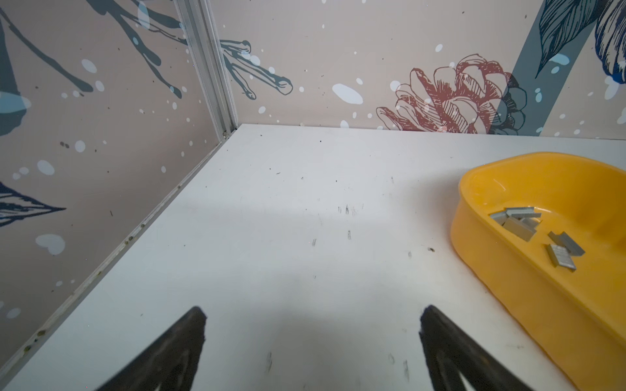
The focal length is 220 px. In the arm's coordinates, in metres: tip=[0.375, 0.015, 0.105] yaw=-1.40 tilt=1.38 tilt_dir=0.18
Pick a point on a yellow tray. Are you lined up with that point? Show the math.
Yellow tray: at (568, 306)
Going straight down, the gripper lands at: (315, 384)
Gap right in the picture ≈ 0.148 m
Gap up in the picture ≈ 0.018 m
Picture right, in the arm's axes = (cos(yaw), sin(yaw)) = (cos(-1.40), sin(-1.40)) = (0.170, -0.985)
Picture up, in the arm's axes = (-sin(yaw), cos(yaw)) = (0.985, 0.170)
Move = gap right · picture right + gap up · picture up = 0.148 · (0.170, -0.985) + 0.018 · (0.985, 0.170) = (0.043, -0.143) m
Goal = tip + move = (0.375, 0.015) + (0.043, -0.143) = (0.418, -0.128) m
Length of the move = √(0.043² + (-0.143)²) = 0.149 m
Lined up (within 0.02 m)? 0.149 ≥ 0.02, so no
